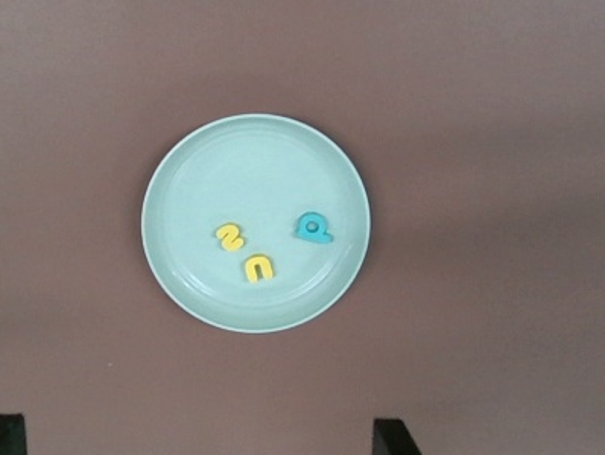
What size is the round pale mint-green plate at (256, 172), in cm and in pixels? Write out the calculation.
Actual size ≈ 19.6 cm
Edges: (142, 223), (368, 223)
Size in pixels = 368 - 142 = 226 px
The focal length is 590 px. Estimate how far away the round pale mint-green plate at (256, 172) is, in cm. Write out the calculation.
Depth = focal length · actual size / size in pixels = 590 · 19.6 / 226 = 51.2 cm
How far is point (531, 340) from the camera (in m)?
0.564
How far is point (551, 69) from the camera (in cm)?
49.4
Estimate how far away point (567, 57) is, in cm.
49.1
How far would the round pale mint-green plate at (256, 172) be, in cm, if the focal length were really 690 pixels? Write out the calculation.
Depth = focal length · actual size / size in pixels = 690 · 19.6 / 226 = 59.8 cm
